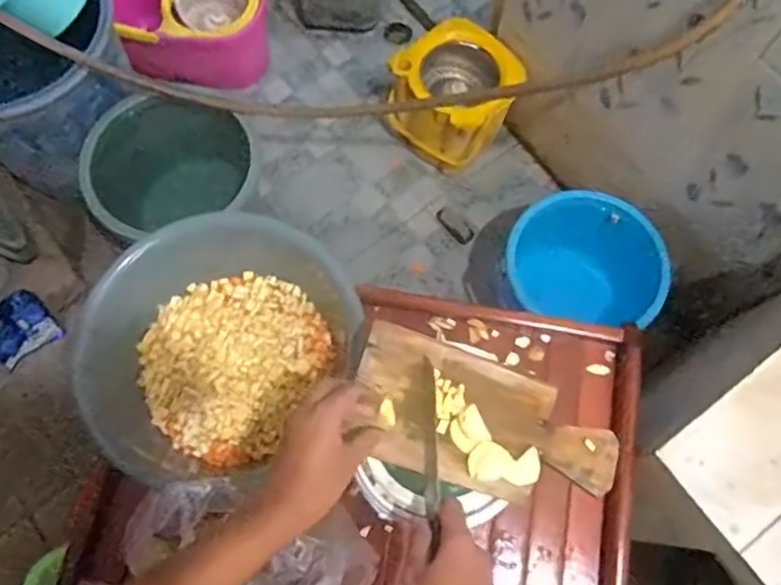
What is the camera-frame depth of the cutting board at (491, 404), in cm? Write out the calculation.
Edges: (357, 378), (617, 465)
Actual span parallel to the image plane ≈ 26.0 cm
Span in pixels = √((617 − 357)² + (465 − 378)²) = 274 px
Focal length ≈ 640 px
Depth = focal length × actual span / span in pixels = 640 × 26.0 / 274 = 60.7 cm
